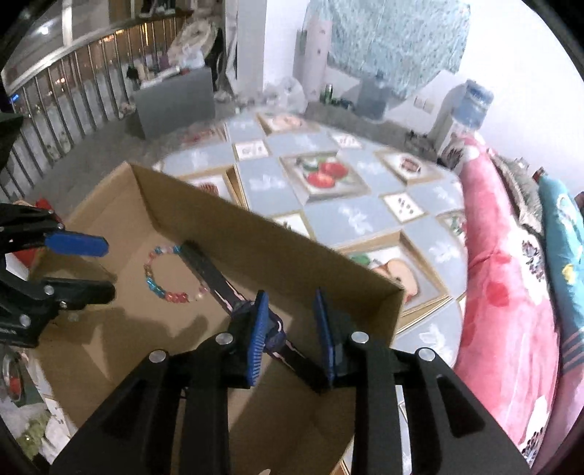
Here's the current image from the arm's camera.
What's the 3D distance point (248,251) to point (381,185)? Reply in plain English.
=> I get 28.2 cm.
Compared with point (193,341), is point (216,257) closer to the camera? True or false?
=> false
depth from camera for point (201,288)
Reply in plain English.
=> That's 23.9 cm.
How far off is point (201,288) from point (297,243)? Reply in plain English.
=> ~14.0 cm
Depth order question: does point (381,185) come after point (248,251) going away from the camera? True or false?
=> true
